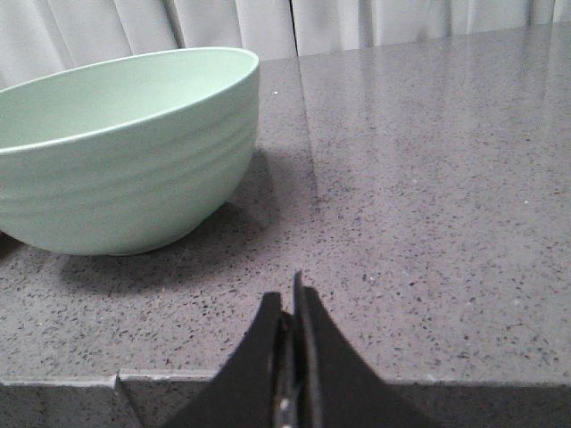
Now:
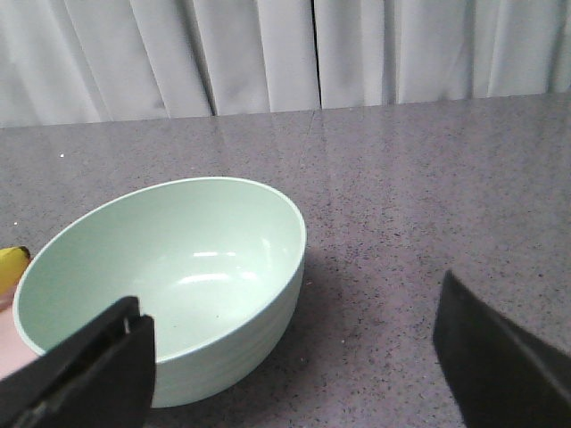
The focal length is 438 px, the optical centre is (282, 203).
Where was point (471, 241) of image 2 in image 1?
[452, 124]
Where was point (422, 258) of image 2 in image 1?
[399, 140]
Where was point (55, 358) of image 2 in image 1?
on the gripper
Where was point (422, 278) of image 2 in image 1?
[399, 154]
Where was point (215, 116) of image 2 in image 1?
hidden
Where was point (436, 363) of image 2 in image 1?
[413, 211]
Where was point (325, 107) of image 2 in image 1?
[301, 54]
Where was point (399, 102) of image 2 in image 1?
[377, 44]
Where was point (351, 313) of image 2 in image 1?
[320, 185]
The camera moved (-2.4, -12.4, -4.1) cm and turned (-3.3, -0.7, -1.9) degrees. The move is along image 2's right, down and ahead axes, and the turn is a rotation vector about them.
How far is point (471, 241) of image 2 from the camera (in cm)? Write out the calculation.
Match in image 1: (452, 124)
Lens distortion: small
Without the rotation = (452, 124) rotated by (3.3, 0.7, 1.9) degrees = (463, 103)
Shift in y = 103 - 241 = -138 px
Pixels from centre = 103 - 203 = -100 px
Depth = (focal length × move down - pixels from centre × move ahead) / shift = (438 × (-12.4) - (-100) × (-4.1)) / (-138) = (-5431.2 - 410) / (-138) = -5841.2 / (-138) = 42.3 cm
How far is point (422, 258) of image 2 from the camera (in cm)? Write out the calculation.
Match in image 1: (399, 140)
Lens distortion: small
Without the rotation = (399, 140) rotated by (3.3, 0.7, 1.9) degrees = (408, 118)
Shift in y = 118 - 258 = -140 px
Pixels from centre = 118 - 203 = -85 px
Depth = (focal length × move down - pixels from centre × move ahead) / shift = (438 × (-12.4) - (-85) × (-4.1)) / (-140) = (-5431.2 - 348.5) / (-140) = -5779.7 / (-140) = 41.3 cm
